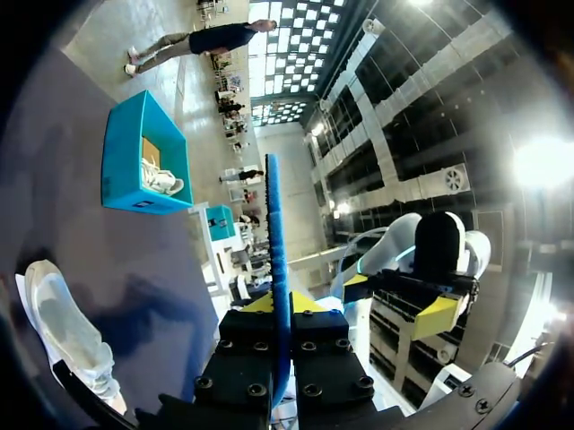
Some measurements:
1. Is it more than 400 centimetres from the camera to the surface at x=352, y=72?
yes
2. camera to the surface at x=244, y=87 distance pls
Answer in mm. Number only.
6974
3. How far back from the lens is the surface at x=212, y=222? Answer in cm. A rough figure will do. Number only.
150
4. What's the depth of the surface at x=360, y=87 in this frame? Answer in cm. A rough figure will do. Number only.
559
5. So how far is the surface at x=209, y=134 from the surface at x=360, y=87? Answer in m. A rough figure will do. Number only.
5.90
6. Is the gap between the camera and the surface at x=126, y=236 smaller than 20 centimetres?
no
